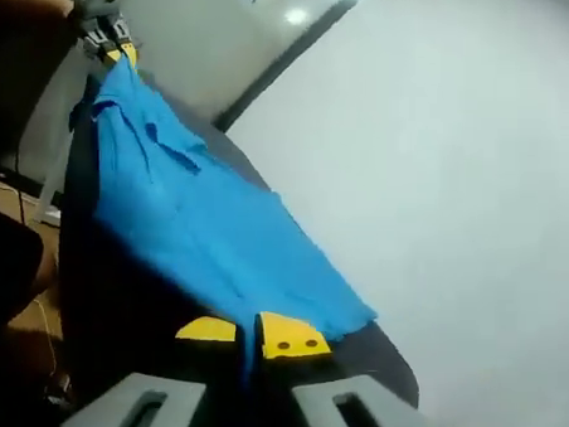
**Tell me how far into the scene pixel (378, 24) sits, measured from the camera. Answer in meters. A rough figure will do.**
About 0.92 m.

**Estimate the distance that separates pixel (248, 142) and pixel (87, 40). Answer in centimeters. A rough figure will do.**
I get 87 cm.

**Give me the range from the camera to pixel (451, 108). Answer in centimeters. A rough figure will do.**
Roughly 70 cm from the viewpoint.

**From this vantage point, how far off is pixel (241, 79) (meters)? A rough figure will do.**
About 1.10 m.

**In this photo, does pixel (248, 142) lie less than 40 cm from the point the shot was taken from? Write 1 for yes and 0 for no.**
0

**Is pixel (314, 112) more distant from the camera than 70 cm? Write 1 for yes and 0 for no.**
1

